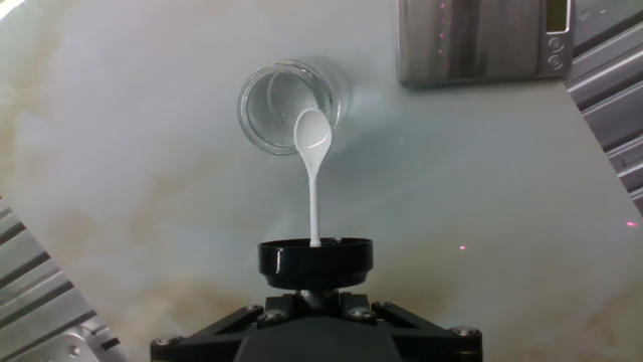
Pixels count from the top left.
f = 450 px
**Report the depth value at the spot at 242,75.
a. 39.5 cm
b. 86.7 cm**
a

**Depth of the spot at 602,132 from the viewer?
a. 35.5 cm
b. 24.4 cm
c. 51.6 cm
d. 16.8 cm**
a

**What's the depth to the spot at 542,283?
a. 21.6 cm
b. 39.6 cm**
b

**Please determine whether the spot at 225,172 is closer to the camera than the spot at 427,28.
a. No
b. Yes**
a

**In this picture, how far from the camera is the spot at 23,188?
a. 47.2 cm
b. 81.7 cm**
a

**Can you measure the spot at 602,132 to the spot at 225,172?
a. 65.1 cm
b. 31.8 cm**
b

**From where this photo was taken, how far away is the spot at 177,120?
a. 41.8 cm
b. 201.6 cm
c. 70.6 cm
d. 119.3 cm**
a

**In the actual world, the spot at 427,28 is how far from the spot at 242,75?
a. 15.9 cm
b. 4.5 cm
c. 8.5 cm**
a

